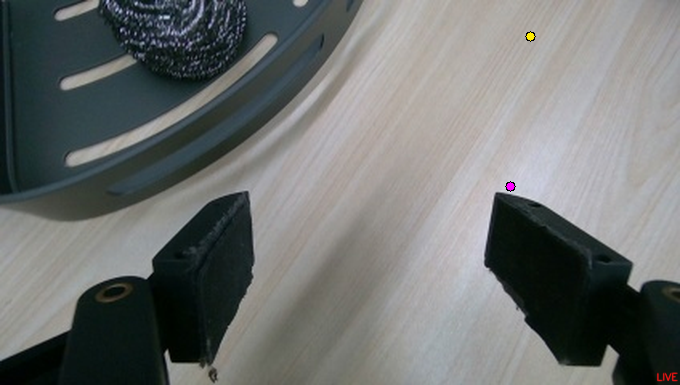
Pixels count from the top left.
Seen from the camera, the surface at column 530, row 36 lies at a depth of 8 inches.
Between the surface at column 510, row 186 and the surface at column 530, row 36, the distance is 3 inches.
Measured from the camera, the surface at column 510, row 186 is 7 inches away.
